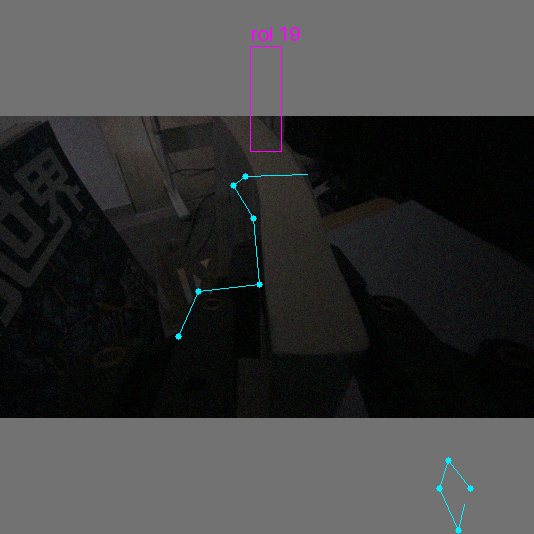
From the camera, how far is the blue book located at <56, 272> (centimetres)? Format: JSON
{"answer_cm": 15.4}
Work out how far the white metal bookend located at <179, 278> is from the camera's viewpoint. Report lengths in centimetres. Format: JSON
{"answer_cm": 27.1}
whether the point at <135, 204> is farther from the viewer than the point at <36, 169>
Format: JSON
{"answer": true}
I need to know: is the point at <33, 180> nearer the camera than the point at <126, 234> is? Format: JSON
{"answer": true}
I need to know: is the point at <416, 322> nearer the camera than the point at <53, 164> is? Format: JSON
{"answer": true}
